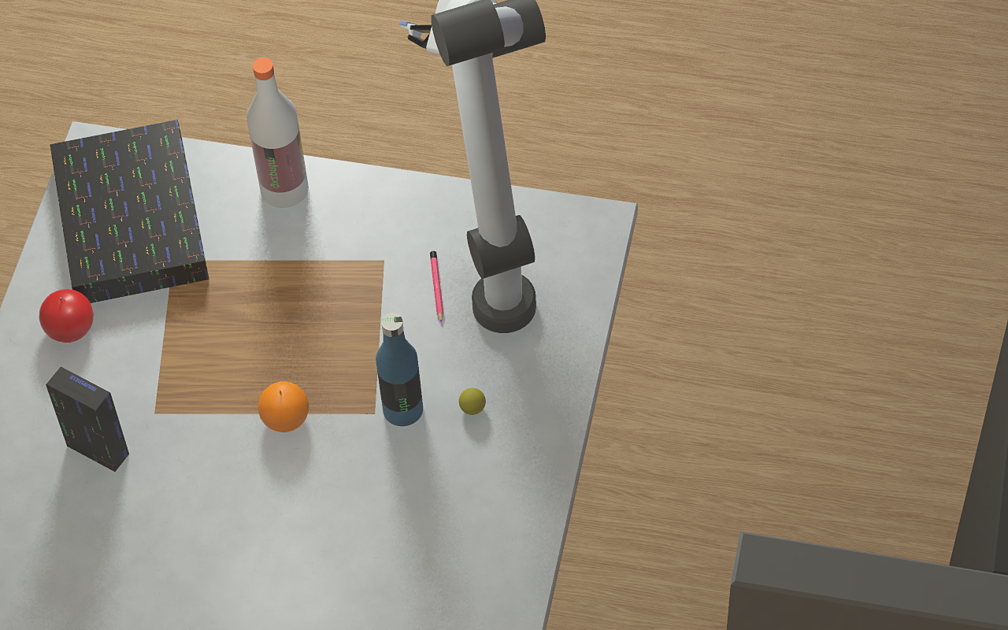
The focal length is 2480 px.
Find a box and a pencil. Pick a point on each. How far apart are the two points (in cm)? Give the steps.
Box: at (128, 212), depth ≈ 382.9 cm
Pencil: at (436, 284), depth ≈ 378.2 cm
Difference in the image plane ≈ 48.9 cm
Depth difference = 382.9 - 378.2 = 4.7 cm
Straight-line distance = √(difference in the image plane² + depth difference²) = √(48.9² + 4.7²) = 49.1 cm
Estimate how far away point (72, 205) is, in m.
3.84
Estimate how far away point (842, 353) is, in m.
4.47
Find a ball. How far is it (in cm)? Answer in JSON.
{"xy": [472, 401], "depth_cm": 363.0}
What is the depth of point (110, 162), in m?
3.88
